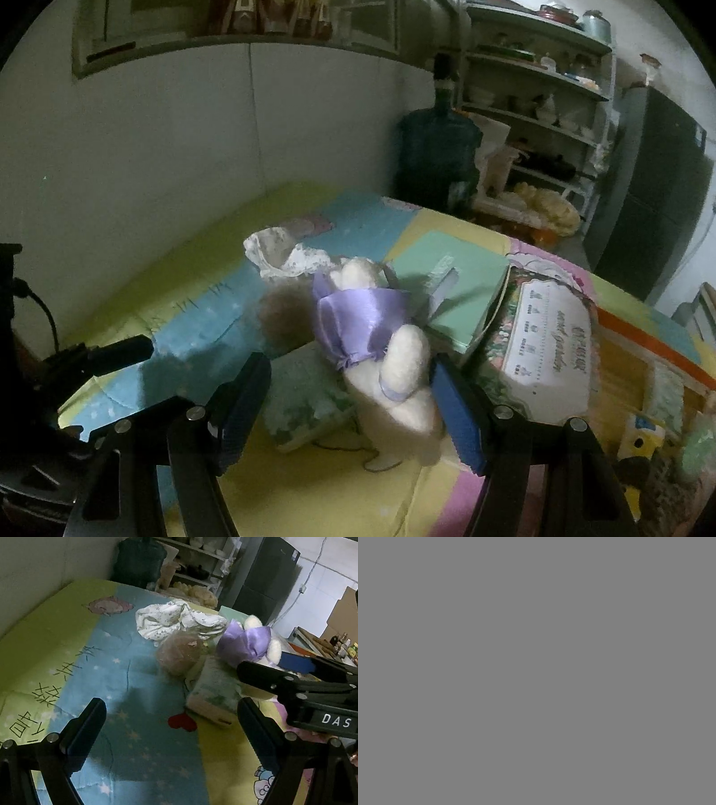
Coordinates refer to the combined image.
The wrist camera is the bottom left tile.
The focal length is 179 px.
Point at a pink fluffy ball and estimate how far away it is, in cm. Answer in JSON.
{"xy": [179, 654], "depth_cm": 18.0}
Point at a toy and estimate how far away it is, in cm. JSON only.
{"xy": [248, 641], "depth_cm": 16.9}
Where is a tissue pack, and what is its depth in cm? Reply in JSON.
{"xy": [216, 694], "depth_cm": 16.0}
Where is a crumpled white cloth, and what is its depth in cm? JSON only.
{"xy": [175, 621], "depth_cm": 18.5}
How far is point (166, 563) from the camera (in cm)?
122.1
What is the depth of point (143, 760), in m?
0.117
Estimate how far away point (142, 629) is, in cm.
20.0
